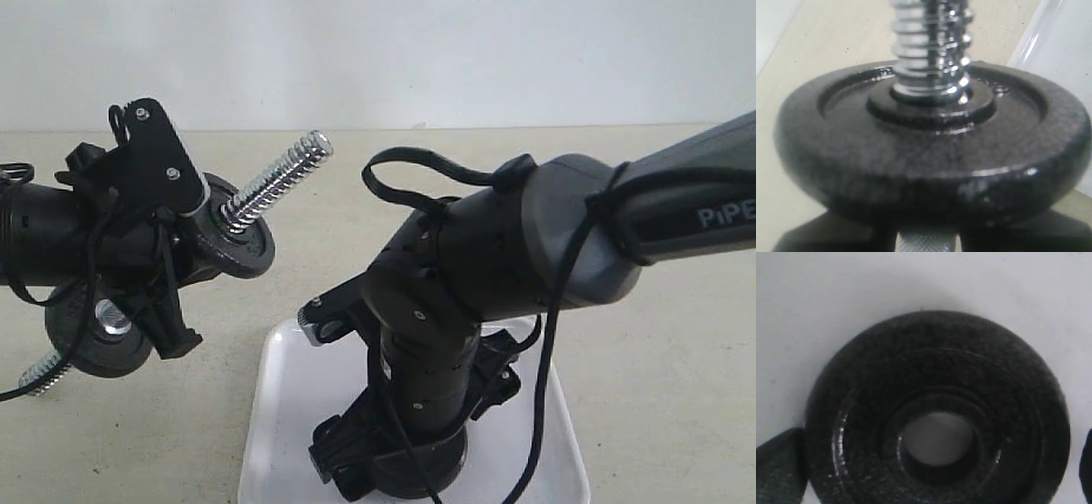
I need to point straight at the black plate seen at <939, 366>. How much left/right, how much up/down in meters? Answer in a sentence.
Move the gripper 0.001m left and 0.034m up.
